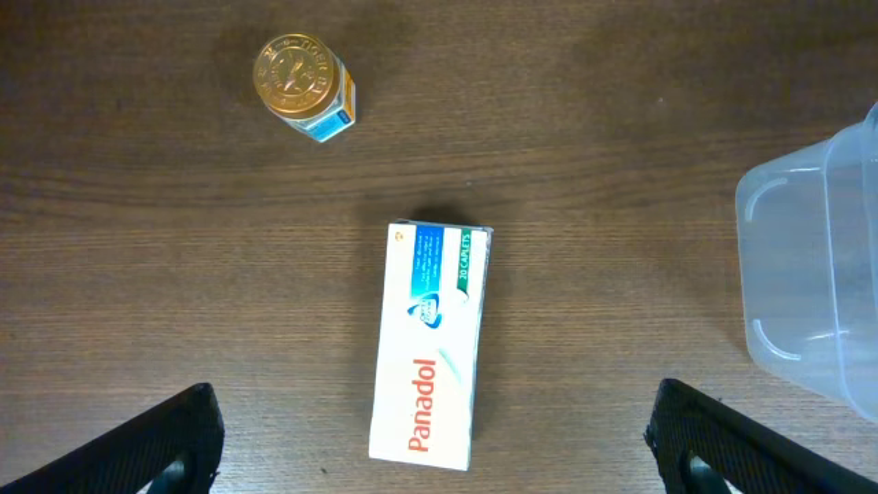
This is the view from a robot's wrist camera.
To tap the gold lid on the edge nearest to the gripper, which edge should the gripper aim for, right or left as seen by the camera?
right

For someone standing behind the camera and looking the same way, is the gold lid to their right or left?
left

